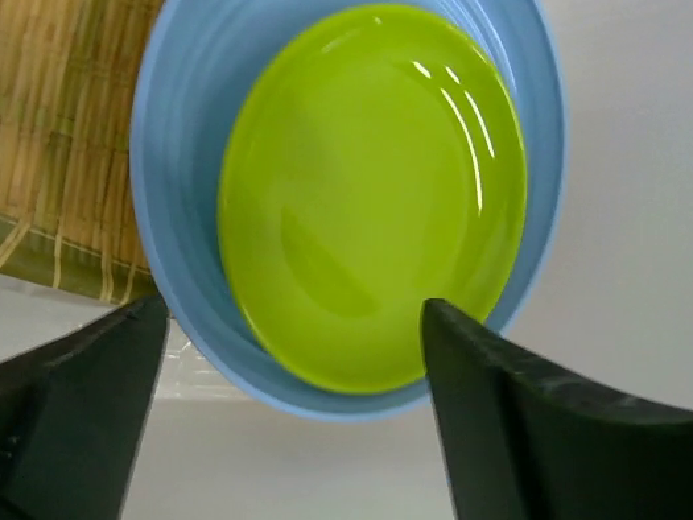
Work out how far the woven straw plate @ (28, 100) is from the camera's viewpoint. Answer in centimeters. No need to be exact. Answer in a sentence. The z-distance from the camera to the woven straw plate @ (28, 100) is 15 centimeters.
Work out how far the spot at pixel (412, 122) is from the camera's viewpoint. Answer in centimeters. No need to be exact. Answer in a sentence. The z-distance from the camera to the spot at pixel (412, 122) is 21 centimeters.
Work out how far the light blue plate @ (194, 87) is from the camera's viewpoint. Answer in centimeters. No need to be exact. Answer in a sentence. The z-distance from the camera to the light blue plate @ (194, 87) is 16 centimeters.
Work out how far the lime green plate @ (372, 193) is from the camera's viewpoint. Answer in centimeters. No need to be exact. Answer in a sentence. The z-distance from the camera to the lime green plate @ (372, 193) is 20 centimeters.
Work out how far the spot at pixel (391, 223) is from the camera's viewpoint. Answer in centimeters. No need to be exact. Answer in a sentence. The z-distance from the camera to the spot at pixel (391, 223) is 21 centimeters.
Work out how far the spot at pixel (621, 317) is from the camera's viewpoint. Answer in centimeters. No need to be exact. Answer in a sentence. The z-distance from the camera to the spot at pixel (621, 317) is 26 centimeters.
